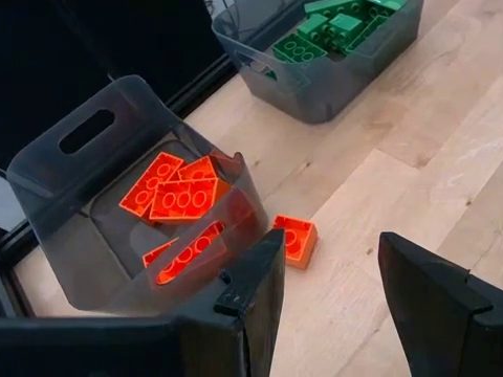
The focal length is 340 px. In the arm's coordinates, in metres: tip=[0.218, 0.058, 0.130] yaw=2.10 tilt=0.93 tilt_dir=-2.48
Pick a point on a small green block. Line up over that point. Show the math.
Small green block: at (294, 50)
Spot straight below the gripper: (355, 333)
Error right in the picture ≈ -0.034 m
Error up in the picture ≈ 0.272 m
Picture right, in the arm's axes = (cos(yaw), sin(yaw)) = (cos(2.10), sin(2.10)) = (-0.505, 0.863)
Picture up, in the arm's axes = (-sin(yaw), cos(yaw)) = (-0.863, -0.505)
Move = error right × picture right + error up × picture up = -0.034 × (-0.505, 0.863) + 0.272 × (-0.863, -0.505) = (-0.218, -0.167) m
Goal = tip + move = (0.218, 0.058) + (-0.218, -0.167) = (0.000, -0.109) m
Length of the move = √((-0.218)² + (-0.167)²) = 0.275 m
Already lined up (within 0.02 m)? 0.275 ≥ 0.02, so no
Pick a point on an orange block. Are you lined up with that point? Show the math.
Orange block: at (136, 200)
Spot straight below the gripper: (355, 333)
Error right in the picture ≈ -0.181 m
Error up in the picture ≈ 0.115 m
Picture right, in the arm's axes = (cos(yaw), sin(yaw)) = (cos(2.10), sin(2.10)) = (-0.505, 0.863)
Picture up, in the arm's axes = (-sin(yaw), cos(yaw)) = (-0.863, -0.505)
Move = error right × picture right + error up × picture up = -0.181 × (-0.505, 0.863) + 0.115 × (-0.863, -0.505) = (-0.008, -0.214) m
Goal = tip + move = (0.218, 0.058) + (-0.008, -0.214) = (0.210, -0.156) m
Length of the move = √((-0.008)² + (-0.214)²) = 0.214 m
Lined up (within 0.02 m)? 0.214 ≥ 0.02, so no
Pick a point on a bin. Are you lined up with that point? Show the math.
Bin: at (73, 172)
Spot straight below the gripper: (355, 333)
Error right in the picture ≈ -0.254 m
Error up in the picture ≈ 0.151 m
Picture right, in the arm's axes = (cos(yaw), sin(yaw)) = (cos(2.10), sin(2.10)) = (-0.505, 0.863)
Picture up, in the arm's axes = (-sin(yaw), cos(yaw)) = (-0.863, -0.505)
Move = error right × picture right + error up × picture up = -0.254 × (-0.505, 0.863) + 0.151 × (-0.863, -0.505) = (-0.002, -0.295) m
Goal = tip + move = (0.218, 0.058) + (-0.002, -0.295) = (0.216, -0.237) m
Length of the move = √((-0.002)² + (-0.295)²) = 0.295 m
Lined up (within 0.02 m)? 0.295 ≥ 0.02, so no
